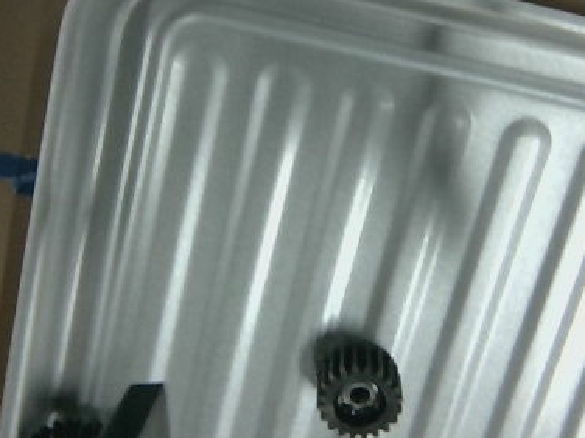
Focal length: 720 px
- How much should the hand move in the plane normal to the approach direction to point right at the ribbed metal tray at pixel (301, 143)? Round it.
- left: 2 cm / up: 5 cm
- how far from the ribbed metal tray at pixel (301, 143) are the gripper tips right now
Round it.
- around 6 cm
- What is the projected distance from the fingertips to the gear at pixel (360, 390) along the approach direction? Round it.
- around 2 cm
